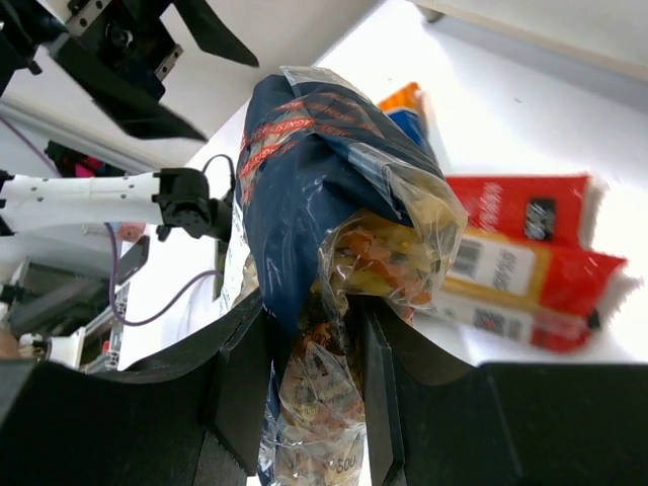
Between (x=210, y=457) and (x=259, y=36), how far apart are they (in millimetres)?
744

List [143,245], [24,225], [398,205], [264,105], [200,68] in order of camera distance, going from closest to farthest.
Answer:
1. [398,205]
2. [264,105]
3. [24,225]
4. [200,68]
5. [143,245]

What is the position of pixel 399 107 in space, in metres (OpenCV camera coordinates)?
(0.074, -0.148, 0.445)

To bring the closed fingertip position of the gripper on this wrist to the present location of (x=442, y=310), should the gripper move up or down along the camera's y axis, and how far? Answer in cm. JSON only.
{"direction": "down", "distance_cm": 3.9}

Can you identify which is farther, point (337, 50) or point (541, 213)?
point (337, 50)

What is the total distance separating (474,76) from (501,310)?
0.903 feet

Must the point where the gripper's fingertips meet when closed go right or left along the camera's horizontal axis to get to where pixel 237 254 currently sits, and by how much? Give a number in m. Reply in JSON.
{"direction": "left", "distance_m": 0.032}

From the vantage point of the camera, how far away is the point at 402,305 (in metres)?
0.12

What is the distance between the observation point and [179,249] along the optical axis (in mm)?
824

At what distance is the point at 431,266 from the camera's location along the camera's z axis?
12.2 cm

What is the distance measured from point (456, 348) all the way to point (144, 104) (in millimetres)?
342

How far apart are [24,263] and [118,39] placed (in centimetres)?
296.9

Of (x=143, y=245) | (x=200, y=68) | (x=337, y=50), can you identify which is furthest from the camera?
(x=143, y=245)

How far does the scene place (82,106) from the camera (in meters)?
0.76

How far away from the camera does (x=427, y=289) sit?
0.415 feet

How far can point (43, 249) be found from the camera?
8.734 ft

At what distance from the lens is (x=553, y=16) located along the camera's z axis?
0.32 m

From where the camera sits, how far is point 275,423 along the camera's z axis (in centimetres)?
13.5

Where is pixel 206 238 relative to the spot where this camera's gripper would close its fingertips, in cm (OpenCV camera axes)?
(-23.6, -2.2, 60.7)

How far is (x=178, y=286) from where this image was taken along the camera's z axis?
774 millimetres

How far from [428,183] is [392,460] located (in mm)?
75

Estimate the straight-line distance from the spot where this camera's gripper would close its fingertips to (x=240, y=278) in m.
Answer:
0.03

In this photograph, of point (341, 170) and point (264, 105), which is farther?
point (264, 105)

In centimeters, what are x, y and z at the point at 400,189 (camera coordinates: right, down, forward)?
(1.9, -1.4, 10.9)

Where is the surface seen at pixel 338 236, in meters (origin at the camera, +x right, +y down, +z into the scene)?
(0.002, -0.001, 0.110)

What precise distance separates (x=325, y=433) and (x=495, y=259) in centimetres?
21.4

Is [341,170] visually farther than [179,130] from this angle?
No
